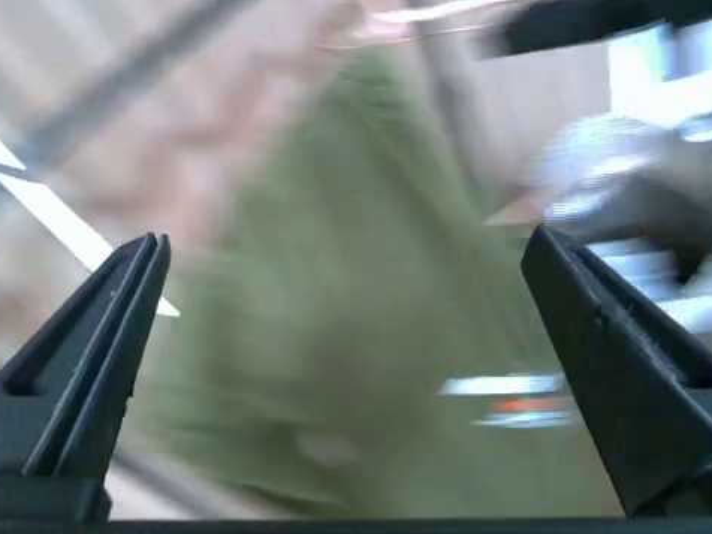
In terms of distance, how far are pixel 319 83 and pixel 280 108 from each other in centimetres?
9.1

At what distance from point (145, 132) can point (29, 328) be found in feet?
1.126

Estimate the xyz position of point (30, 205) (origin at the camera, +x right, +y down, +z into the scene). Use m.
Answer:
(-0.422, -0.080, 0.596)

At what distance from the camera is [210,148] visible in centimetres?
76.4

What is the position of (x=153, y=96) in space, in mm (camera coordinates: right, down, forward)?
(-291, -246, 678)

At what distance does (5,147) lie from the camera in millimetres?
569

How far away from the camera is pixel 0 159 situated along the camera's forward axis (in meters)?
0.568

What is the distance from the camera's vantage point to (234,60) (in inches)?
28.89

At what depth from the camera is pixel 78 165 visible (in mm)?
650

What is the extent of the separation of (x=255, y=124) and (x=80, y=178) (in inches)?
11.41

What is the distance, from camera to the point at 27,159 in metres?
0.588

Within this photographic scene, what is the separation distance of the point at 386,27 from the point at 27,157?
630mm

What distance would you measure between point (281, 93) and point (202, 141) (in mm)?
160

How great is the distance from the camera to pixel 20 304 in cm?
68.3

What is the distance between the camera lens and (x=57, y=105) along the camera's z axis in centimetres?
61.1

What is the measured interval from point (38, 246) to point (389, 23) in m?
0.691

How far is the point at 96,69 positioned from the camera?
2.027 ft

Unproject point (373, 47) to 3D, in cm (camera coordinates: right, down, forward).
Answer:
(2.9, -39.5, 88.1)
